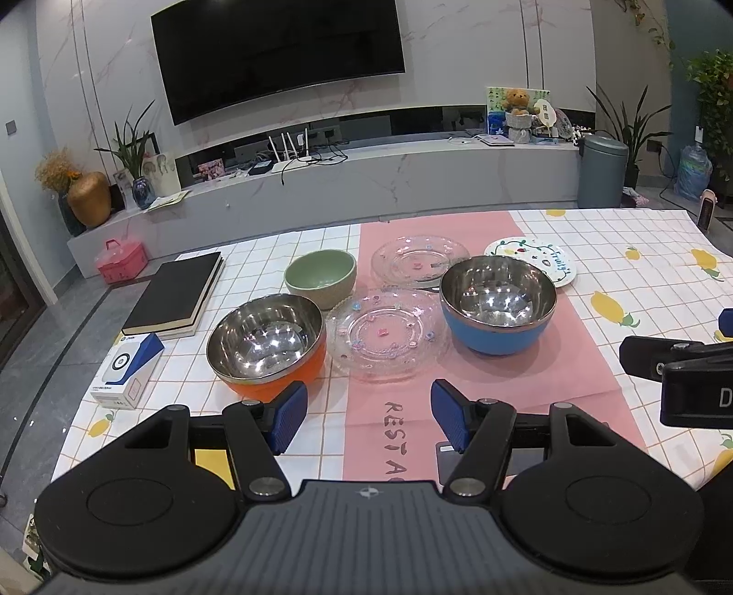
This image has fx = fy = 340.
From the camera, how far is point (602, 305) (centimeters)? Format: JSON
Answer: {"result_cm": 39.0}
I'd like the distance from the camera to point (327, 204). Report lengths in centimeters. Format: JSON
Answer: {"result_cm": 159.9}
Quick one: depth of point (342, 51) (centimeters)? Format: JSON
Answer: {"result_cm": 126.4}
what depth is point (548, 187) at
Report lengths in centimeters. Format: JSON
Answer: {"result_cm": 154.5}
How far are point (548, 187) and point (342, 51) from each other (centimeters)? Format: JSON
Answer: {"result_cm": 124.0}
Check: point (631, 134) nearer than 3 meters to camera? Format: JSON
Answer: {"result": true}
